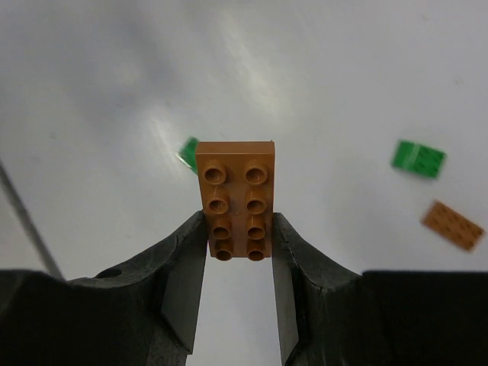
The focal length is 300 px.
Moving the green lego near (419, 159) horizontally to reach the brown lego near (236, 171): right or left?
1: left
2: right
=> 1
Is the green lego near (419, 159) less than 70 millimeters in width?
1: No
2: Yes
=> 2
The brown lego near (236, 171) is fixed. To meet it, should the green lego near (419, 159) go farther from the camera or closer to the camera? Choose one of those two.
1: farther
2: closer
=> 2
